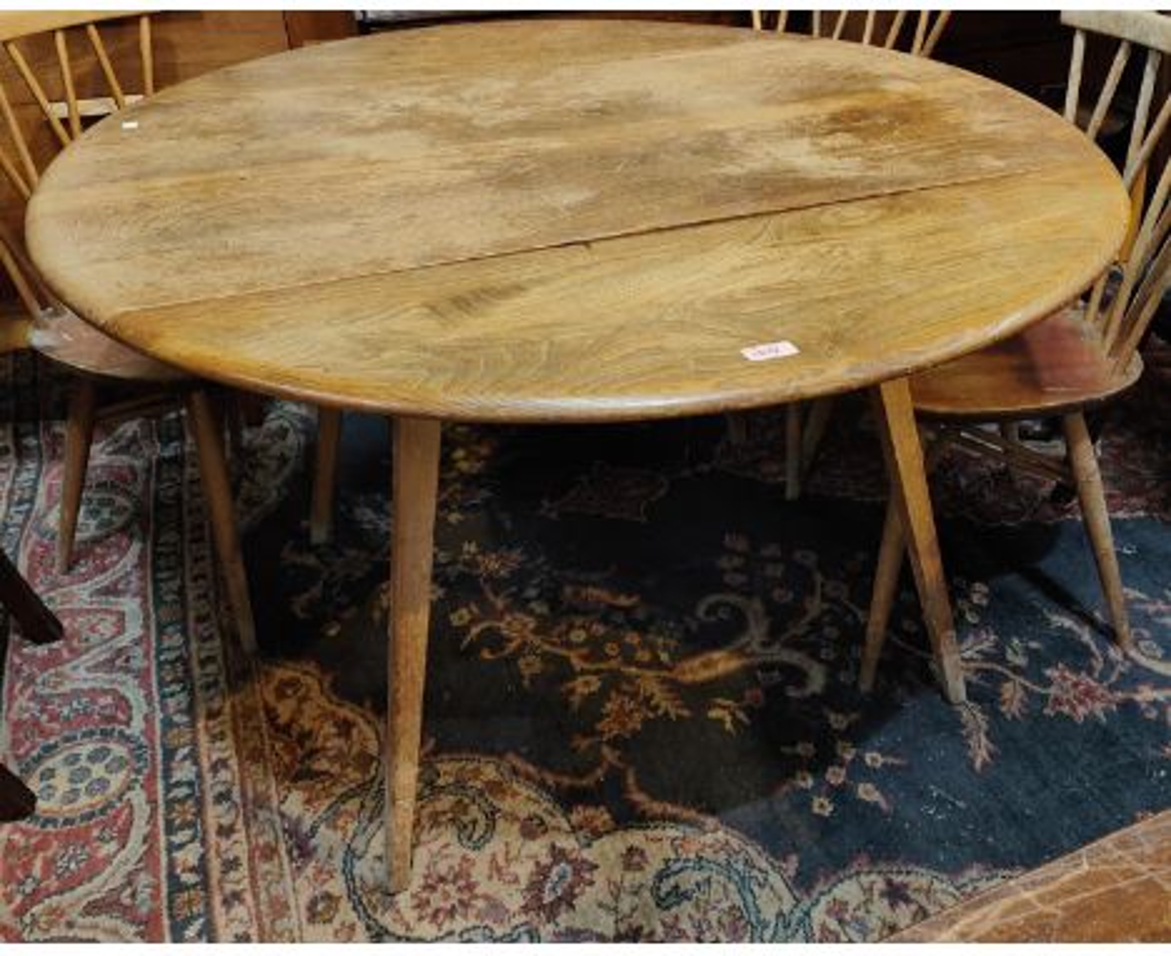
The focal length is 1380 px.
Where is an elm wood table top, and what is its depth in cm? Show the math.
Location: (576, 249)
Endpoints: (36, 256), (1124, 226)
Apparent size = sqrt((1124 - 36)^2 + (256 - 226)^2) = 1088 px
Actual size ≈ 121.7 cm
Distance from the camera = focal length * actual size / apparent size = 1380 * 121.7 / 1088 = 154.4 cm
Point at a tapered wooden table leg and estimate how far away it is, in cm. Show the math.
Location: (406, 634)
Endpoints: (396, 889), (416, 419)
Apparent size = sqrt((416 - 396)^2 + (889 - 419)^2) = 470 px
Actual size ≈ 52.7 cm
Distance from the camera = focal length * actual size / apparent size = 1380 * 52.7 / 470 = 154.7 cm
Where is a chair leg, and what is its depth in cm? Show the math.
Location: (221, 511)
Endpoints: (196, 391), (251, 651)
Apparent size = sqrt((251 - 196)^2 + (651 - 391)^2) = 266 px
Actual size ≈ 36.7 cm
Distance from the camera = focal length * actual size / apparent size = 1380 * 36.7 / 266 = 190.4 cm
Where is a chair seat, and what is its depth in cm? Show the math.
Location: (1027, 374)
Endpoints: (914, 396), (1137, 356)
Apparent size = sqrt((1137 - 914)^2 + (396 - 356)^2) = 227 px
Actual size ≈ 29.7 cm
Distance from the camera = focal length * actual size / apparent size = 1380 * 29.7 / 227 = 180.6 cm
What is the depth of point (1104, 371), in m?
1.82
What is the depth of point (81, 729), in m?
1.89
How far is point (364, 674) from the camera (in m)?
1.97
